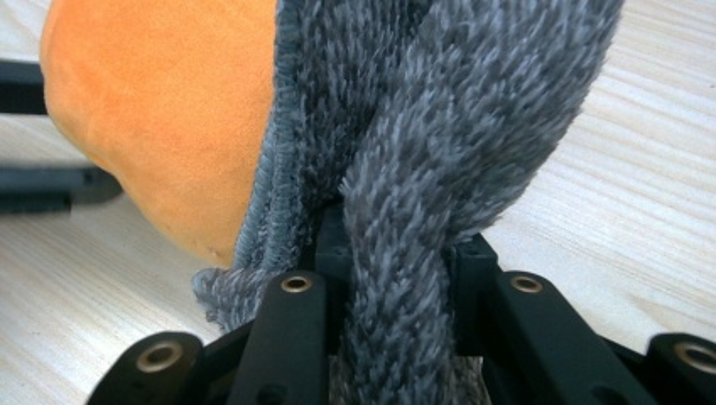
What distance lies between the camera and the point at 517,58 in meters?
0.062

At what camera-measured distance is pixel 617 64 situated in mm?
206

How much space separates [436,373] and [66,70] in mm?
147

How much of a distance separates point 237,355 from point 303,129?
0.046m

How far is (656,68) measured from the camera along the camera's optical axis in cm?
20.3

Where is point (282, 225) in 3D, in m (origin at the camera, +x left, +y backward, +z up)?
(0.018, -0.089, -0.006)

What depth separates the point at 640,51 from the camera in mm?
208

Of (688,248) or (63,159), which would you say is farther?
(63,159)

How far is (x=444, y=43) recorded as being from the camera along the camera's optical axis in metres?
0.065

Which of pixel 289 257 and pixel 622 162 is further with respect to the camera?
pixel 622 162

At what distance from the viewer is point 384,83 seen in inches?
3.04

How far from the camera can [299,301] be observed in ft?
0.215

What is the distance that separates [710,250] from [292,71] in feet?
0.666

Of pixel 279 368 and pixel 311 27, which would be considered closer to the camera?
pixel 279 368

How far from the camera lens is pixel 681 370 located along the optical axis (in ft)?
0.169

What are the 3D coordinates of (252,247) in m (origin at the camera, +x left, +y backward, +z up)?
(0.027, -0.095, -0.012)

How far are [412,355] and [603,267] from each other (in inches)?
5.58

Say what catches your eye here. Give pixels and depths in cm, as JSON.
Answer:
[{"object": "grey fuzzy cloth cover", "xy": [471, 118], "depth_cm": 6.4}]
